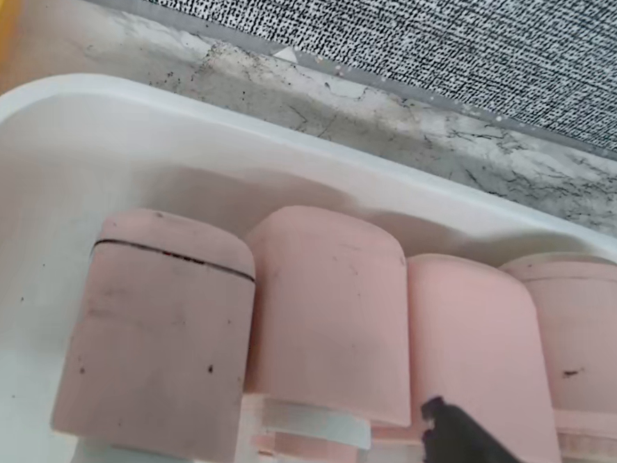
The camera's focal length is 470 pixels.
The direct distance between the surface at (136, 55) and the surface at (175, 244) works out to 6.4 inches.
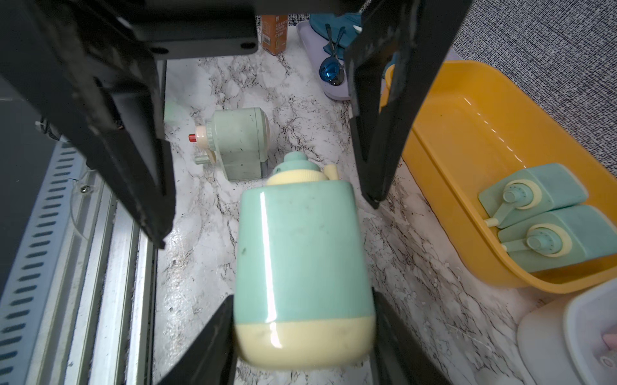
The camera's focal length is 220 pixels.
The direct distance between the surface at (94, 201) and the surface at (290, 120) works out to 11.9 inches.
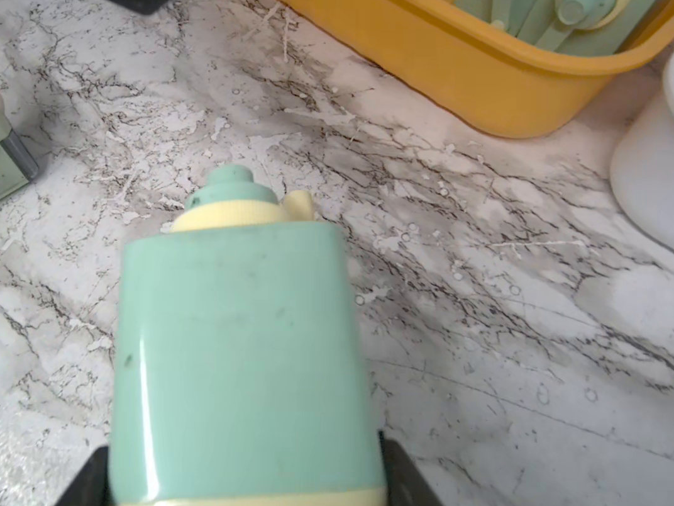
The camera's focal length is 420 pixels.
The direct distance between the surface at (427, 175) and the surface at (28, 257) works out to 10.0 inches.
